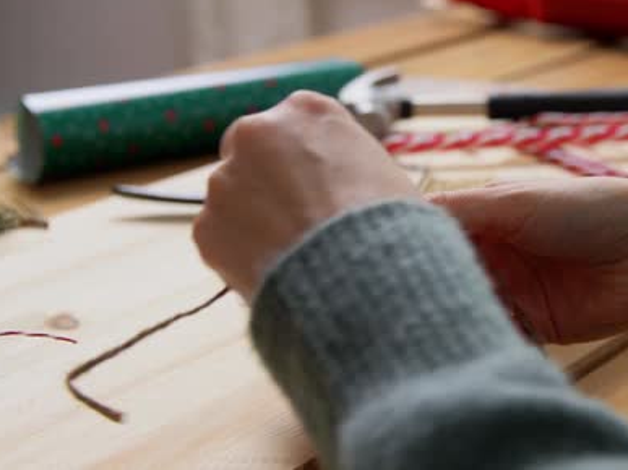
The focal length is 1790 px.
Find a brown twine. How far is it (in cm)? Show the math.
Pixel: (122, 349)
Edge pixels: (75, 397), (229, 287)
Span in the image = sqrt((229 - 75)^2 + (397 - 287)^2) = 189 px
True span: about 8.0 cm
Depth = focal length * true span / span in the image = 1790 * 8.0 / 189 = 75.8 cm
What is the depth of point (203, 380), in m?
0.836
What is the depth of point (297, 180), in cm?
74.4
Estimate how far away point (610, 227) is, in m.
0.839
